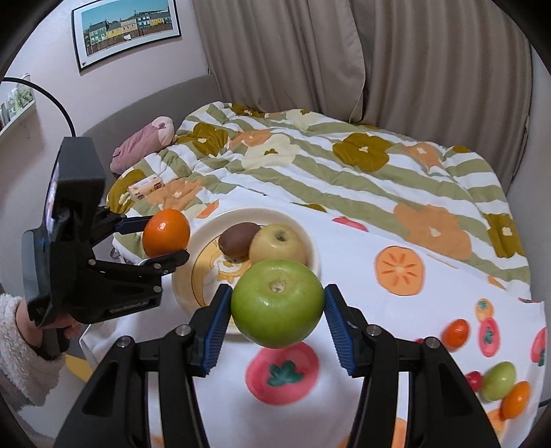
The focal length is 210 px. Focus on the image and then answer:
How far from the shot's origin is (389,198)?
608 mm

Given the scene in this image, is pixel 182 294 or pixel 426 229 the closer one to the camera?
pixel 182 294

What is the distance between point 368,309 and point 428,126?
118.9 cm

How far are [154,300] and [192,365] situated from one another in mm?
110

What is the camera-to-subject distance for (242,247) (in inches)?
11.12

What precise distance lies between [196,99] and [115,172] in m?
0.730

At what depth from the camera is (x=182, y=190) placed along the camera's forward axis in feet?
2.628

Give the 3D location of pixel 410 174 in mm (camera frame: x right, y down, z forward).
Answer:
(480, -217, 617)

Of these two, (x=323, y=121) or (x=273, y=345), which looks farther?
(x=323, y=121)

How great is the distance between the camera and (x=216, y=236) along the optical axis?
1.090 ft

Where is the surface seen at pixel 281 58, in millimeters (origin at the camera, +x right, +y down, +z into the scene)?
(36, -1064, 935)

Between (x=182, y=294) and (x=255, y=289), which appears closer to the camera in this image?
(x=255, y=289)

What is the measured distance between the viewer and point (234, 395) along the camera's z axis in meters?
0.181

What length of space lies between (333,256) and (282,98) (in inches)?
51.79

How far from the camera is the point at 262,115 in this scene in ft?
4.335

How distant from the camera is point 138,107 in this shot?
2.793 feet

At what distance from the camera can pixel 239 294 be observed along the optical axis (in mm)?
105

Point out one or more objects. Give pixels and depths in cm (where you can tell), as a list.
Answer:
- white tablecloth (395,309): 22.3 cm
- brown kiwi (239,239): 28.3 cm
- small green apple (498,381)
- striped quilt (344,165): 76.8 cm
- yellow apple (277,245): 23.5 cm
- small orange (515,399)
